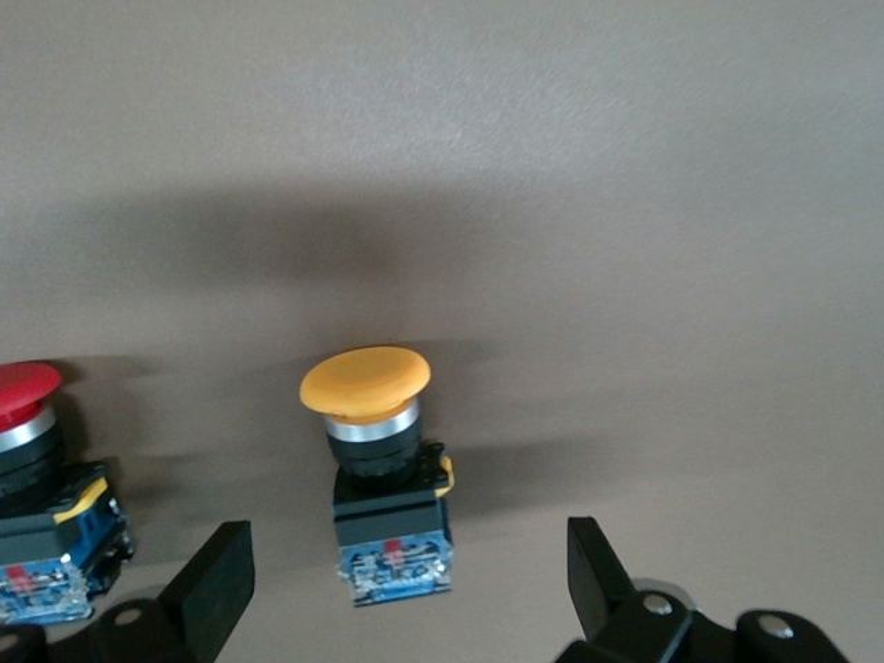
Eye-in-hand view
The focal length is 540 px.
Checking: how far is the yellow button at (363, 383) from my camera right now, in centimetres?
~16.2cm
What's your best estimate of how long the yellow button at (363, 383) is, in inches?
~1.6in
